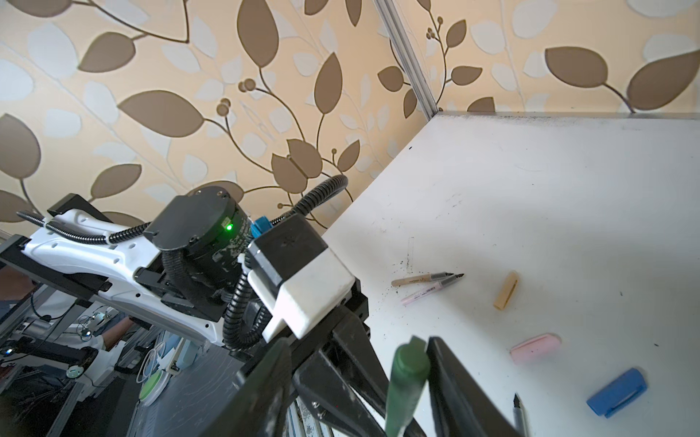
The lateral shift required before the jaws line up with the green cap at pixel (411, 359) is 0.017 m to the right.
The approach depth from the fingertips to the pink cap at pixel (535, 347) is about 0.137 m.
In the photo, the pink cap at pixel (535, 347) is found to the right of the gripper.
The axial distance from the jaws to the tan pen at pixel (420, 279) is 0.294 m.
With respect to the fingers, the tan pen at pixel (420, 279) is located on the right.
With respect to the fingers, the tan cap at pixel (506, 290) is located on the right.
